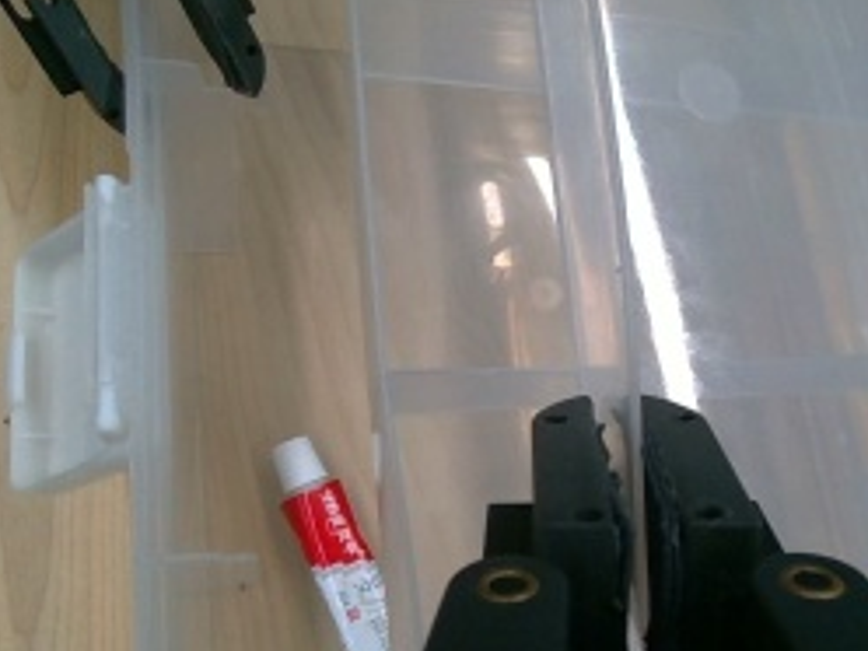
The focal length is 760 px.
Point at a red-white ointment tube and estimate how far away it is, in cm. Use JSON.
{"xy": [316, 505], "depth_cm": 24.5}
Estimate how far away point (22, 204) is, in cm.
26.3
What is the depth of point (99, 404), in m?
0.16
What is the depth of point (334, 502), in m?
0.25
